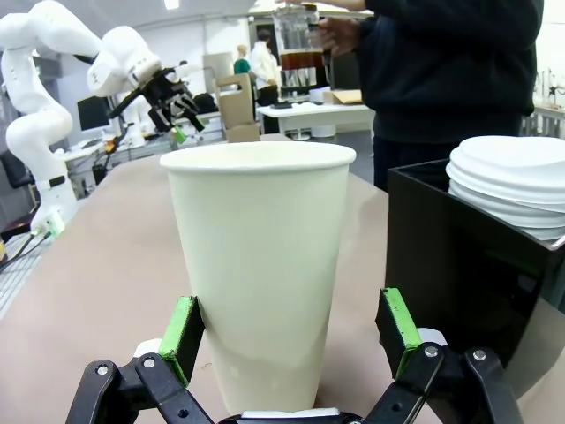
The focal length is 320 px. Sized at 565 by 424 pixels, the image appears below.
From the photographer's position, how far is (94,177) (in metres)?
2.25

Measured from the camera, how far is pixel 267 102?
171.64 inches

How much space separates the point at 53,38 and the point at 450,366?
1.01 metres

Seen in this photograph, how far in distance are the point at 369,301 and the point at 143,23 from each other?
656.3 centimetres

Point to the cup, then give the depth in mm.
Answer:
(252, 265), 115 mm

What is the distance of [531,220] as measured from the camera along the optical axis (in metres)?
0.12

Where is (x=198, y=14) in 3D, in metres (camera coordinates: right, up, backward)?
(-1.631, 3.937, -5.186)

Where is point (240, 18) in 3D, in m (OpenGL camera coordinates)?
(-0.876, 4.146, -5.754)

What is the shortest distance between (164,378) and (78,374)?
217 millimetres

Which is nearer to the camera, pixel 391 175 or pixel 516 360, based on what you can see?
pixel 516 360

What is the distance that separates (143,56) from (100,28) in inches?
223.08

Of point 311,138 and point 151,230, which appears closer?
point 151,230

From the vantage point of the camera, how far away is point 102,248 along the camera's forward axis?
1.445 feet

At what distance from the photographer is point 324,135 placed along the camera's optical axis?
454.7 centimetres

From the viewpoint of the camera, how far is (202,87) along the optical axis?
6059mm

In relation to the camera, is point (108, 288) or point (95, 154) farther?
point (95, 154)

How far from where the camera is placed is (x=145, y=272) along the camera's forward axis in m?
0.37

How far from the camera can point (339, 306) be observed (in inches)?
11.15
